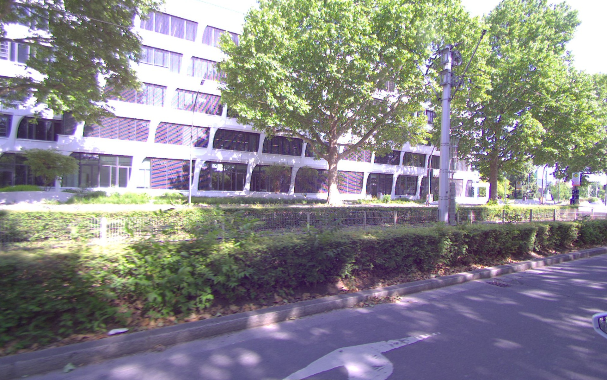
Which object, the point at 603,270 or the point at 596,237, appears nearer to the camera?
the point at 603,270

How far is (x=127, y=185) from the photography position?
29.9 m

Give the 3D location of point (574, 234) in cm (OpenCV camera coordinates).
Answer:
(844, 128, 979)

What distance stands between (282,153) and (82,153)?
2008 centimetres

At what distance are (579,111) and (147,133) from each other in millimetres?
44388

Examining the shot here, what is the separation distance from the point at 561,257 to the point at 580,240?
2843 millimetres

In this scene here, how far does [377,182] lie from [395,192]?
403 centimetres

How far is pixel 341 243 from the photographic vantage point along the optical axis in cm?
497

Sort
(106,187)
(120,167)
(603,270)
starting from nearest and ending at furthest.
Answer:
1. (603,270)
2. (106,187)
3. (120,167)

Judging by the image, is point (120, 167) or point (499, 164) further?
point (499, 164)

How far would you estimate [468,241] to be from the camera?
6.92m

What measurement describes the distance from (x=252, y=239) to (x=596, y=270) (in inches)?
286

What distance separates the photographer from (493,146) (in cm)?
3922

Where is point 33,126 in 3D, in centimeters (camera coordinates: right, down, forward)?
(-2718, -626, 3105)

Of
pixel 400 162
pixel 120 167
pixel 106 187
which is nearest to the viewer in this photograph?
pixel 106 187

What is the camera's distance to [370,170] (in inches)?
1801

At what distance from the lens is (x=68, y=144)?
27.5m

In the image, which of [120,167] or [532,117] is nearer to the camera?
[120,167]

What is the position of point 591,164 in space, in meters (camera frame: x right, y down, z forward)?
(43.00, -3.96, 46.76)

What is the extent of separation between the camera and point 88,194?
22199 millimetres

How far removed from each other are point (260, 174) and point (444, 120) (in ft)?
76.4

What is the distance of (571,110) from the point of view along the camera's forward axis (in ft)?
114

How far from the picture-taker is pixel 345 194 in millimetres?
43104
